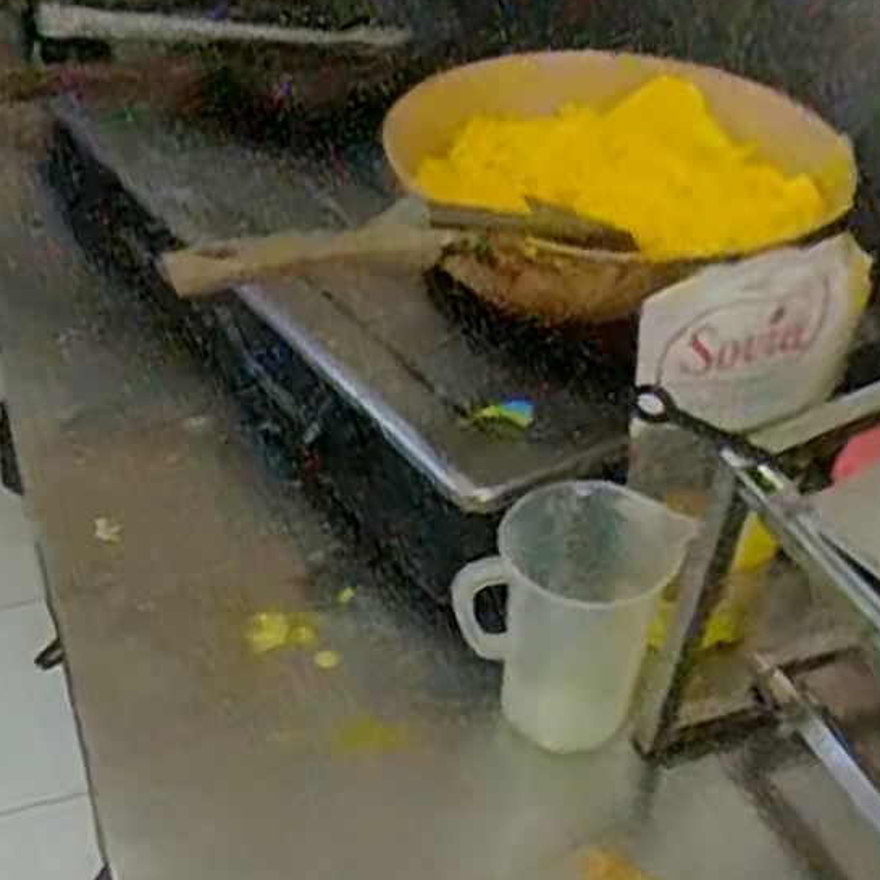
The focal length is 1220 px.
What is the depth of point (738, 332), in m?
0.652
